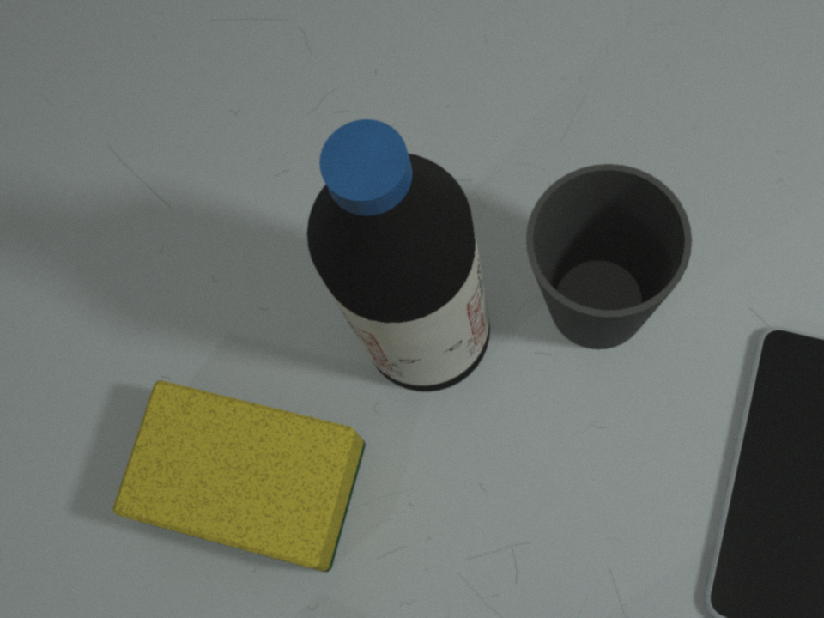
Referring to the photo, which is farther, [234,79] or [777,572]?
[234,79]

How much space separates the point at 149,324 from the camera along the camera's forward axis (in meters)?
0.578

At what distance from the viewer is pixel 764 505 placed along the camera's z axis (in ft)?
1.659

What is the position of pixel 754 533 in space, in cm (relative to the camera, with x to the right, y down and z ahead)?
(16.0, 10.5, 50.3)

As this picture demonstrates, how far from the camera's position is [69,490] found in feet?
1.824

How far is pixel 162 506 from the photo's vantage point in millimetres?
511

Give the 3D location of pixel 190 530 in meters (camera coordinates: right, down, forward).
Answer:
(-0.104, 0.104, 0.506)

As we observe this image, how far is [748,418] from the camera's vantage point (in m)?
0.519

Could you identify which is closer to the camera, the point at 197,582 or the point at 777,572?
the point at 777,572

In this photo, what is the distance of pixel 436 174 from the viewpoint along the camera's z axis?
40.8 centimetres

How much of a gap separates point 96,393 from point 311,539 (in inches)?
6.02

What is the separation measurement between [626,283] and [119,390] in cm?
27.0

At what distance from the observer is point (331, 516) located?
0.502m

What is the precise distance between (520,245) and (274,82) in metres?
0.172

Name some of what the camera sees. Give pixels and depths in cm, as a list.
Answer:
- bottle (399, 257): 39.3 cm
- sponge (241, 475): 51.1 cm

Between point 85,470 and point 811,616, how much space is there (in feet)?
1.186

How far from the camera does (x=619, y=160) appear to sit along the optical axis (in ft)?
1.884

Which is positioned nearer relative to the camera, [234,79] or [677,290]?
[677,290]
